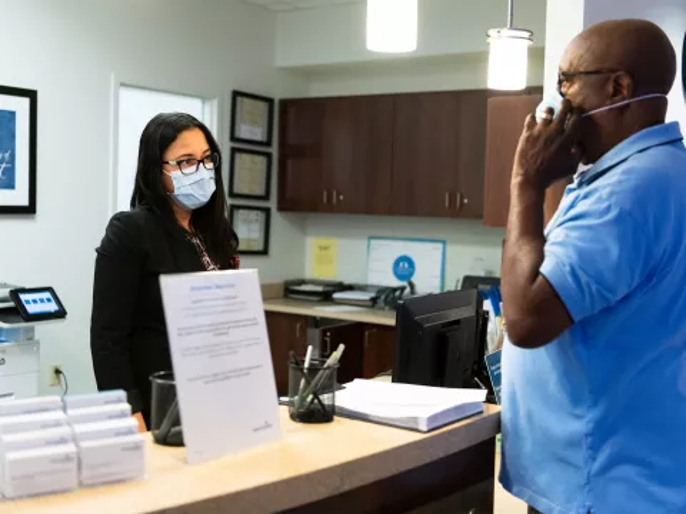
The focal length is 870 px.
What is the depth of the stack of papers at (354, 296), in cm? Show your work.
Edges: (332, 295), (376, 295)
Physical span across the line of sight ≈ 27.5 cm
Apparent span = 376 - 332 = 44 px
Depth = focal length * physical span / apparent span = 870 * 27.5 / 44 = 543.8 cm
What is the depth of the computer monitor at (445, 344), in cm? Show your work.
Edges: (449, 290), (449, 387)
Physical span across the line of sight ≈ 25.2 cm
Apparent span = 387 - 290 = 97 px
Depth = focal length * physical span / apparent span = 870 * 25.2 / 97 = 226.0 cm
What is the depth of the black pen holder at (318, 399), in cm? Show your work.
Edges: (312, 358), (312, 423)
Physical span across the line of sight ≈ 11.8 cm
Apparent span = 423 - 358 = 65 px
Depth = focal length * physical span / apparent span = 870 * 11.8 / 65 = 157.9 cm
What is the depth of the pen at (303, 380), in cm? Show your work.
Edges: (309, 345), (298, 410)
Physical span across the line of sight ≈ 12.1 cm
Apparent span = sqrt((309 - 298)^2 + (410 - 345)^2) = 66 px
Depth = focal length * physical span / apparent span = 870 * 12.1 / 66 = 159.5 cm
